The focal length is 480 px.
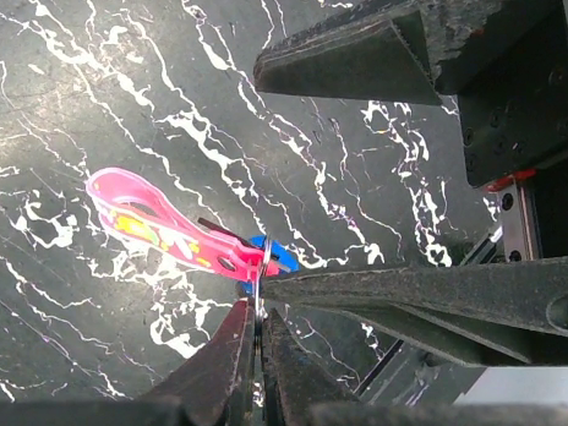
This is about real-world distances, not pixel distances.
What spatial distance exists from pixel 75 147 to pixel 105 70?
61 millimetres

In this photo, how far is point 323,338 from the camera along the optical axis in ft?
1.539

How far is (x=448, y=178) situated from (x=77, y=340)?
1.313 feet

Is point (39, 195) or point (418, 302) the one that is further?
point (39, 195)

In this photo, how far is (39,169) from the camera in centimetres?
33.6

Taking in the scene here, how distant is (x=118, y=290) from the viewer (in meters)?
0.370

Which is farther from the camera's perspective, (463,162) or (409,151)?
(463,162)

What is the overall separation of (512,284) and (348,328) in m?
0.389

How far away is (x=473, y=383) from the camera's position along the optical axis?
1.901 feet

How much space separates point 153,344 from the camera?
38.8 centimetres

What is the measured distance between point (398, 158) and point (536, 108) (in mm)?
347

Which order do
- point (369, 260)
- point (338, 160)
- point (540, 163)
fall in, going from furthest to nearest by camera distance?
point (369, 260) → point (338, 160) → point (540, 163)

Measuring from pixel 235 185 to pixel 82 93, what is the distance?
0.452 ft

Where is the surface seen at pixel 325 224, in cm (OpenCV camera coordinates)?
(3.8, 1.1, 45.7)

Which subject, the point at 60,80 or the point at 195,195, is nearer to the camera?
the point at 60,80

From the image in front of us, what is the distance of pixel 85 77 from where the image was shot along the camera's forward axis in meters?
0.345

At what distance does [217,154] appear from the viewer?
399 millimetres

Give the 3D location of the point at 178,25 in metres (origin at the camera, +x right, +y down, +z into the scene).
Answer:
(-0.082, -0.144, 0.374)

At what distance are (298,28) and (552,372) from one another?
566 millimetres

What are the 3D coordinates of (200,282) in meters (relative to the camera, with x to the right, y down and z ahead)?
(-0.071, 0.059, 0.402)

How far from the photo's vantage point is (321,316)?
1.525ft

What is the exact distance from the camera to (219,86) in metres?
0.394

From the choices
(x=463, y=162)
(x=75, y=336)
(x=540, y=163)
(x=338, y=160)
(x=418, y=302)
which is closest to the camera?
(x=418, y=302)
